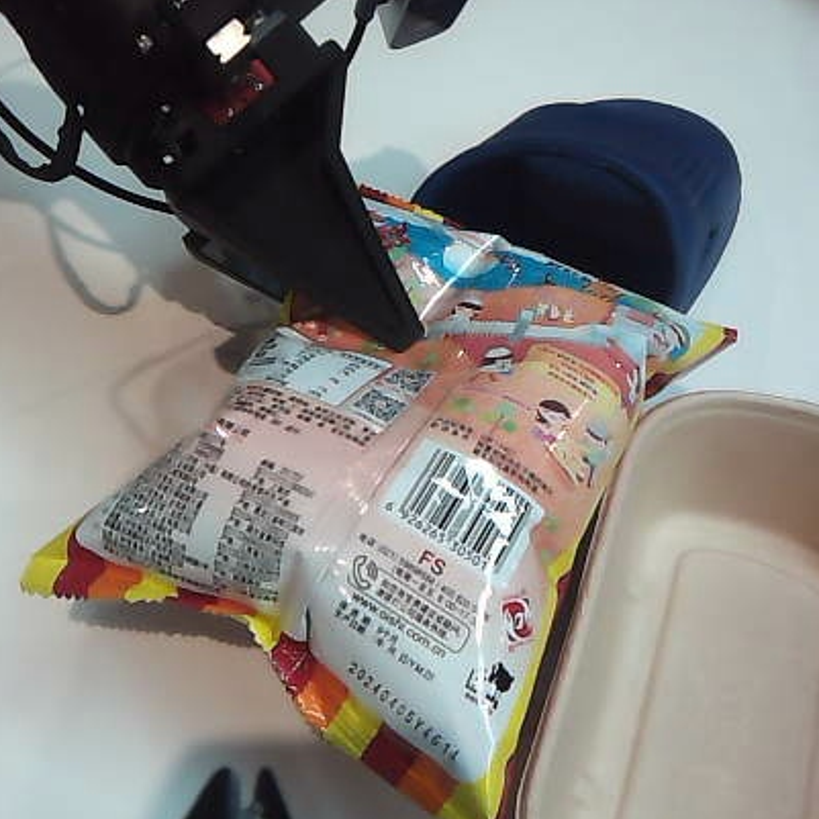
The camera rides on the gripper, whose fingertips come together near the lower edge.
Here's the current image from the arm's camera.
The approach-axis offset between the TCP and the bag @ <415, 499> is 0.121 m.
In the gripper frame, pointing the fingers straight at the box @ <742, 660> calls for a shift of 0.136 m to the right and 0.132 m down.
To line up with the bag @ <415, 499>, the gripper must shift right.
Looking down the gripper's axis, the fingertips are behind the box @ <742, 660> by 0.152 m.
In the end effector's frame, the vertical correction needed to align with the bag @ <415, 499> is 0.049 m down.
